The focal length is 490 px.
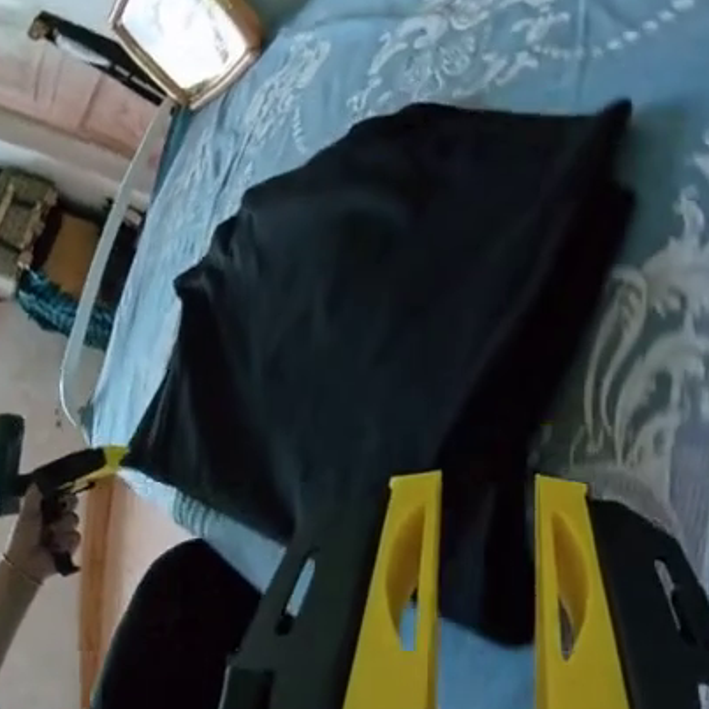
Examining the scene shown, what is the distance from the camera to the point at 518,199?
0.328 m

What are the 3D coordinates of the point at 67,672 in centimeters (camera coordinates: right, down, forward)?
(-252.8, 229.5, 319.6)

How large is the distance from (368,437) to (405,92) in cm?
41.2

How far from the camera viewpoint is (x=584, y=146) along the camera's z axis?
11.91 inches

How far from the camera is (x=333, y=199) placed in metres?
0.518

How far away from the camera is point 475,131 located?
1.317ft

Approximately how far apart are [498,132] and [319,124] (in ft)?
1.288

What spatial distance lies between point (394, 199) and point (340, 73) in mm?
413

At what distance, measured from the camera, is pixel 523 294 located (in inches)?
11.39

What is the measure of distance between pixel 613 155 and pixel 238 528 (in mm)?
477

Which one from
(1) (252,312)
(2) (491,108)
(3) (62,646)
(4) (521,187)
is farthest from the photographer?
(3) (62,646)

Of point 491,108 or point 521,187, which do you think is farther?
point 491,108

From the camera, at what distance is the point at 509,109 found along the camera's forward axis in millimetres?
402

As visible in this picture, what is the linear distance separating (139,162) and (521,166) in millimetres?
1395

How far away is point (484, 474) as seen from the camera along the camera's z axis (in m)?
0.267

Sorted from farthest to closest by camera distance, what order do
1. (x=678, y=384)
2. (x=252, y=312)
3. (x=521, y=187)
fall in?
(x=252, y=312) > (x=521, y=187) > (x=678, y=384)

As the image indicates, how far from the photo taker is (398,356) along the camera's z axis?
0.367 metres

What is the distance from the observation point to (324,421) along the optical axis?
1.373 ft

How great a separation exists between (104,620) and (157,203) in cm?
341.1

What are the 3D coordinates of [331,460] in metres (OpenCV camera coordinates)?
(-0.020, 0.083, 0.395)

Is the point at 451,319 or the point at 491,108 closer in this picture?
the point at 451,319

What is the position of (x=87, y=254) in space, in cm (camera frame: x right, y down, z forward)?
(-161.8, -66.6, 287.1)

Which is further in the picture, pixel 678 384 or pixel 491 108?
pixel 491 108
